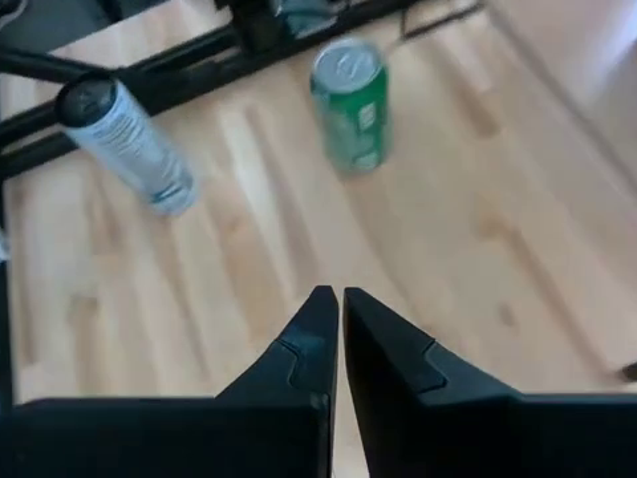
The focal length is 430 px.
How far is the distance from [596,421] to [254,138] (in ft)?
1.530

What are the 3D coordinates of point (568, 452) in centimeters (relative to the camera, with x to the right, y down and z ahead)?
(2.1, 1.8, 3.7)

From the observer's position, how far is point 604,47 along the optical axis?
0.911ft

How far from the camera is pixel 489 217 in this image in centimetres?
39.9

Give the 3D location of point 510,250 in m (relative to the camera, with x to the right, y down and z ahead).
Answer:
(0.169, 0.010, 0.385)

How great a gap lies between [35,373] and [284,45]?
0.436 meters

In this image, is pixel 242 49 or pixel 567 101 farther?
pixel 242 49

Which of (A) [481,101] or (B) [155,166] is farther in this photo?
(A) [481,101]

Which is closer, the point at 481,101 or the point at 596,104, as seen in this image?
the point at 596,104

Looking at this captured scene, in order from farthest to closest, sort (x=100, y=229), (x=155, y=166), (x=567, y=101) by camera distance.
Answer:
(x=100, y=229) → (x=155, y=166) → (x=567, y=101)

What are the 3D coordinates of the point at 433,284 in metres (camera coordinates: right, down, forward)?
(0.101, 0.040, 0.384)

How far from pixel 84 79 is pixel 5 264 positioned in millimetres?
260

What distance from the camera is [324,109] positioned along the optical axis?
1.149 feet

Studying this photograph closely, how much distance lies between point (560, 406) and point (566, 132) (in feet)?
1.499

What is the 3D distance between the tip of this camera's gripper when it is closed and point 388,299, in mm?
283

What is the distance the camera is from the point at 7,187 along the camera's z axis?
19.93 inches

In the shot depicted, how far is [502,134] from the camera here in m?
0.429

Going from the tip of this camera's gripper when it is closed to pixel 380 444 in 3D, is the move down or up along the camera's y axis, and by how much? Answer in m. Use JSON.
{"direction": "down", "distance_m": 0.018}

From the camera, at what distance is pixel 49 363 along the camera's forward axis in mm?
413

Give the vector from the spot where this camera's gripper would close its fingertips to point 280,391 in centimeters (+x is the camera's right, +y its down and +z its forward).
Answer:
(-1.3, 0.4, -5.0)

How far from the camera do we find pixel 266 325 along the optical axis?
1.293ft

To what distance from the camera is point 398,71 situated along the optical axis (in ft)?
1.569

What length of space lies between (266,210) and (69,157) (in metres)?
0.265

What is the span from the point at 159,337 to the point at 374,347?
37.5 centimetres

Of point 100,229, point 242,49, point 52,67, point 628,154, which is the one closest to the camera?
point 628,154

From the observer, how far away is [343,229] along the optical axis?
41.7cm

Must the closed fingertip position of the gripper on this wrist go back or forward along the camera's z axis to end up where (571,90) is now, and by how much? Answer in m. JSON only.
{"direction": "forward", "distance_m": 0.161}
